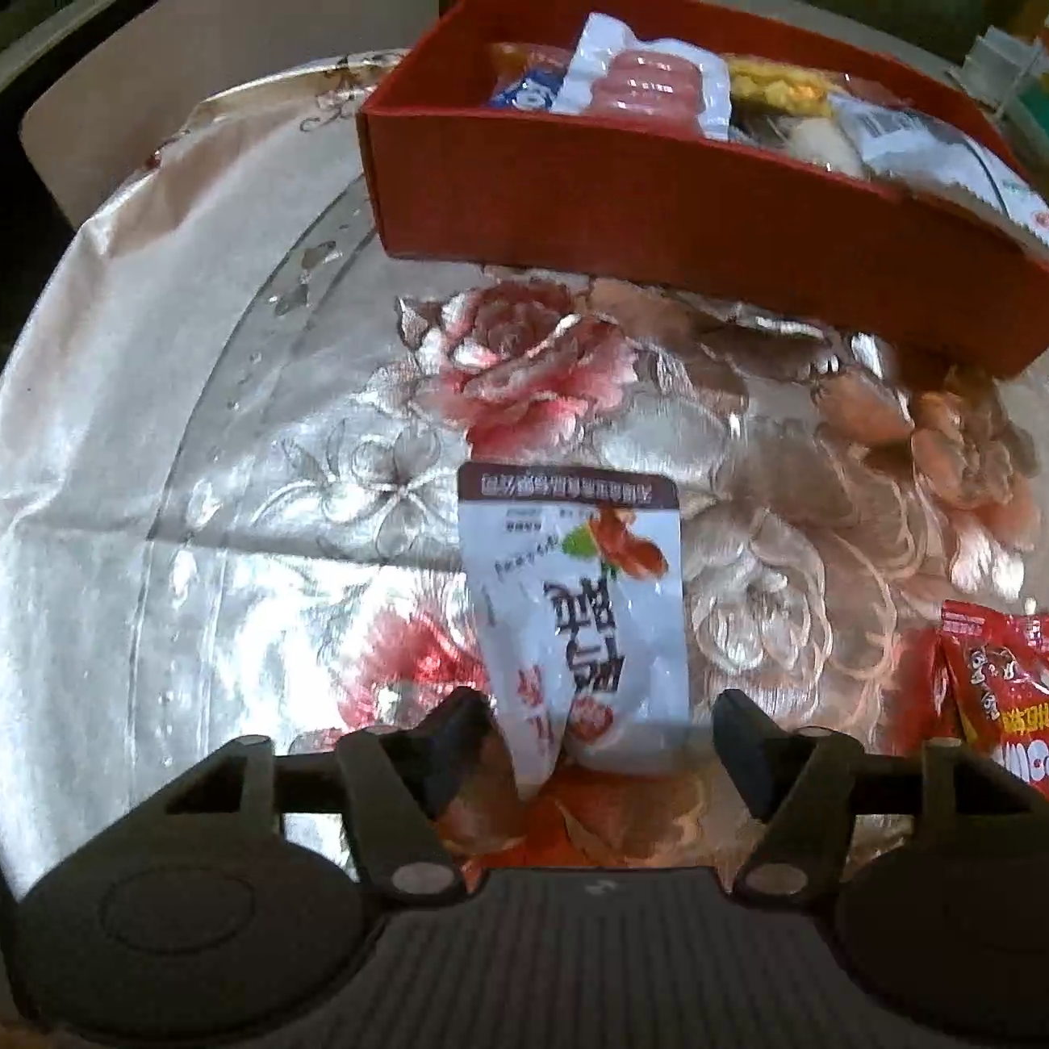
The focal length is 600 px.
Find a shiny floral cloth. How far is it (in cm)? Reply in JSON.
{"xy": [215, 451], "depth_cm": 17.0}
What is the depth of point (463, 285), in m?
0.199
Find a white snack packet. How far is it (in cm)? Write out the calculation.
Position in the image: (585, 597)
Edges: (475, 627), (684, 605)
Apparent span = √((684 - 475)² + (627 - 605)²) = 210 px
Physical span ≈ 5.4 cm
Depth = focal length × physical span / apparent span = 600 × 5.4 / 210 = 15.4 cm
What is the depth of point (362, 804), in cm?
7.4
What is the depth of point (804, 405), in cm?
20.0
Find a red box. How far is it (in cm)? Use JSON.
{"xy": [716, 211], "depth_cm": 17.1}
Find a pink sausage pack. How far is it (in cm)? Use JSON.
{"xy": [641, 81], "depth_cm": 17.8}
